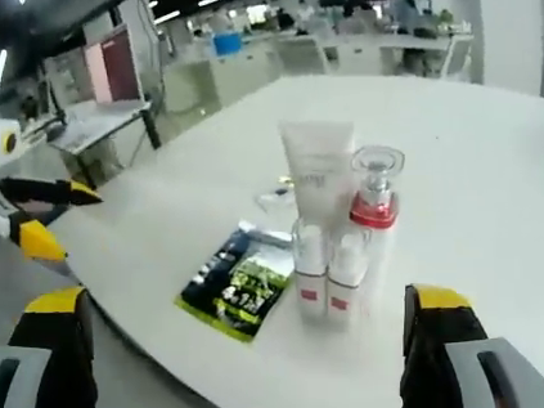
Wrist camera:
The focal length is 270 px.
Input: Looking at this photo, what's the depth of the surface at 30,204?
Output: 22.9 cm
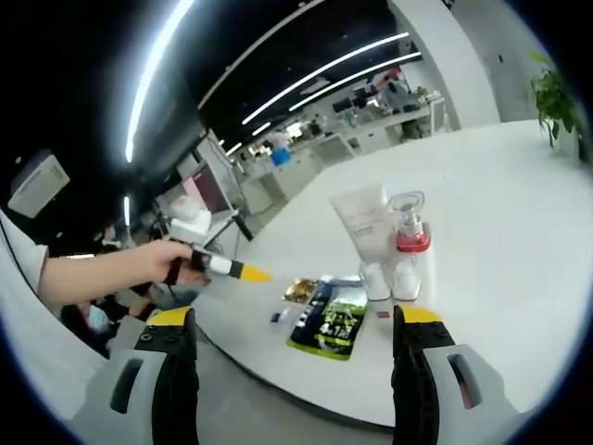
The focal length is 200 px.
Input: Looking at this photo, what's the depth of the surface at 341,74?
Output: 331.8 cm
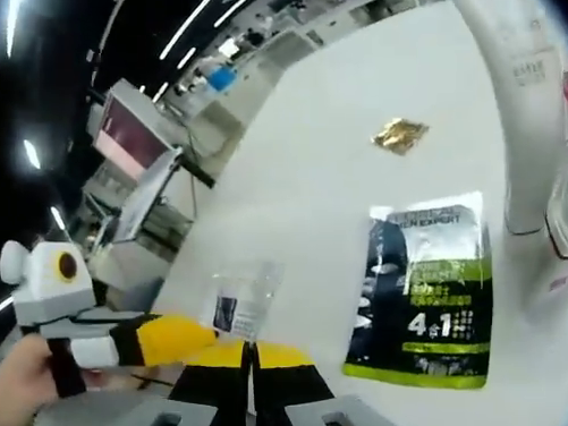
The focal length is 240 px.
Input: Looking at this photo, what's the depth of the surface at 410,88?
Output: 32.6 cm
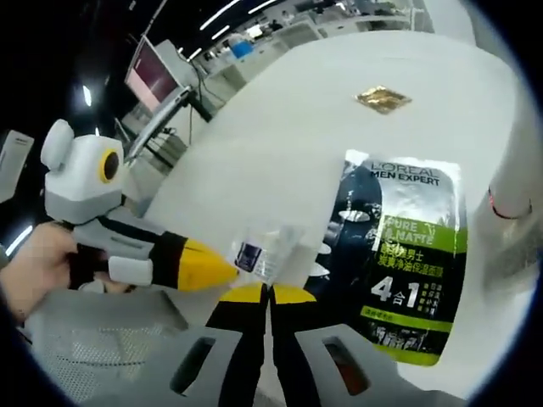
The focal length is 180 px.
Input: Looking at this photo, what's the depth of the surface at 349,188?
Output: 14.2 cm
